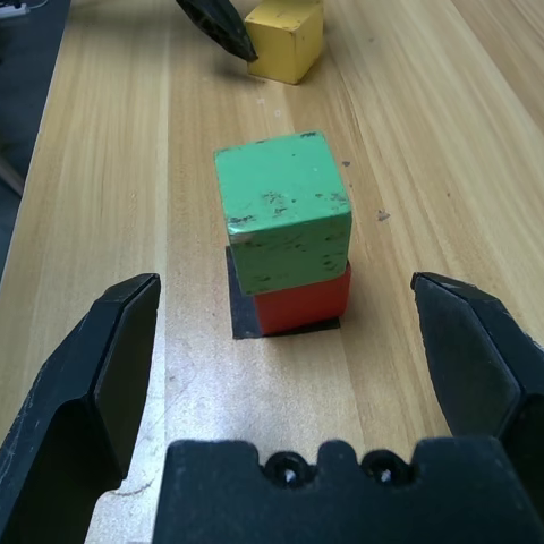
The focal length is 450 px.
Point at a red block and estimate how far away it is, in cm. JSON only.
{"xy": [285, 311], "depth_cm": 19.1}
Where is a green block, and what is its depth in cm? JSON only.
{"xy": [287, 212], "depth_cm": 14.7}
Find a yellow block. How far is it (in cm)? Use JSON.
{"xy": [285, 27], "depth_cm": 27.9}
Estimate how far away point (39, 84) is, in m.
1.876
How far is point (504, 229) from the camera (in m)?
0.223
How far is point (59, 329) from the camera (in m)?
0.223
